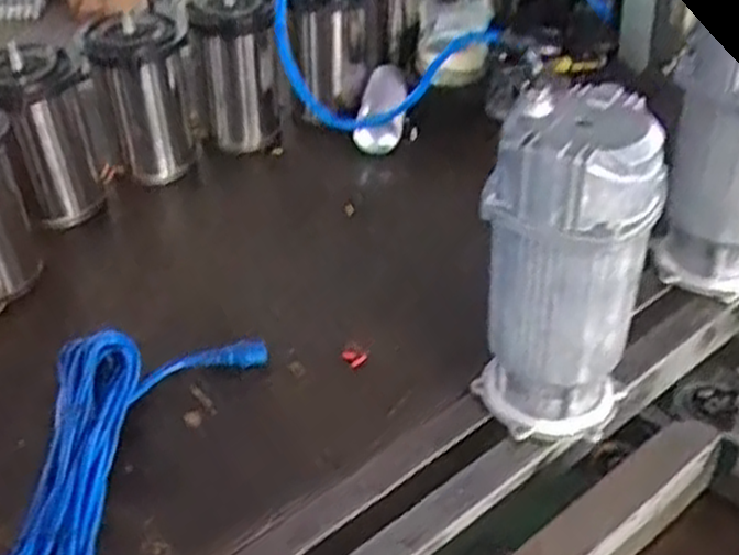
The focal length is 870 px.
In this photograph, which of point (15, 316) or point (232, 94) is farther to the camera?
point (232, 94)

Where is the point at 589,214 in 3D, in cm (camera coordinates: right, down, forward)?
(16.5, -4.7, 66.2)

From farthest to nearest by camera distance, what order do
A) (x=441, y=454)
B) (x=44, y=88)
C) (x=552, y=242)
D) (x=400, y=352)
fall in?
1. (x=44, y=88)
2. (x=400, y=352)
3. (x=441, y=454)
4. (x=552, y=242)

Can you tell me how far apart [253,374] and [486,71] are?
0.649m

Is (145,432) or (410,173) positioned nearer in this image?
(145,432)

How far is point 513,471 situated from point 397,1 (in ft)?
2.674

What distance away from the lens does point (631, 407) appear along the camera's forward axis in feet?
2.967

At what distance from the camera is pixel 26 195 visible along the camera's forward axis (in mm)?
1122

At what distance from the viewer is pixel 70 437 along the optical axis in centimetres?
76.4

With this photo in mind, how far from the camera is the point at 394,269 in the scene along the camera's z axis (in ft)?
3.425

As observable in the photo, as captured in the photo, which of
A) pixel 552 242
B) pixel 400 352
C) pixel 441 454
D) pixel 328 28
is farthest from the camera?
pixel 328 28

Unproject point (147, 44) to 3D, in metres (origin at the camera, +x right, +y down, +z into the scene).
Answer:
(-0.287, -0.301, 1.114)

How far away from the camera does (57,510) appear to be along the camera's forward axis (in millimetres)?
715

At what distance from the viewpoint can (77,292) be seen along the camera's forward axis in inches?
40.88

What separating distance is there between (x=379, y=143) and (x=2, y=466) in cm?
65.6

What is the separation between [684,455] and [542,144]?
0.340 m

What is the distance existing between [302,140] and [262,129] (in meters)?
0.072

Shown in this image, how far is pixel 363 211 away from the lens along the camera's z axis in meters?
1.161

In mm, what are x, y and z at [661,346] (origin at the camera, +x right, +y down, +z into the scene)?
(298, 70, 908)

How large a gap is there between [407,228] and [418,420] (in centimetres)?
34.7

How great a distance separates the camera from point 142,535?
0.716m

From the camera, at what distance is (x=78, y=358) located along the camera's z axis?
84.4cm

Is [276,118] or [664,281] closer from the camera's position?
[664,281]
